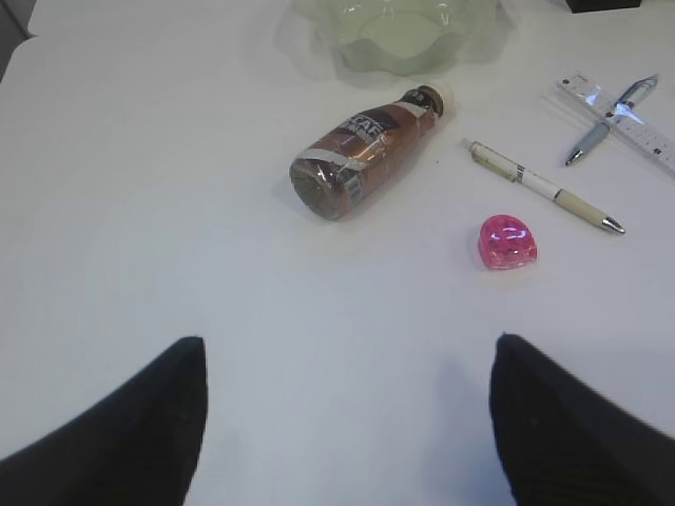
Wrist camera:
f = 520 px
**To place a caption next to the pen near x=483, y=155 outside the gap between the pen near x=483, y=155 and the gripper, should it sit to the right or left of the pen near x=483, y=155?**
Right.

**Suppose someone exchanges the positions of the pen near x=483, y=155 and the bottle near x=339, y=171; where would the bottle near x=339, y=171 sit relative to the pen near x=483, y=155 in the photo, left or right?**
Right.

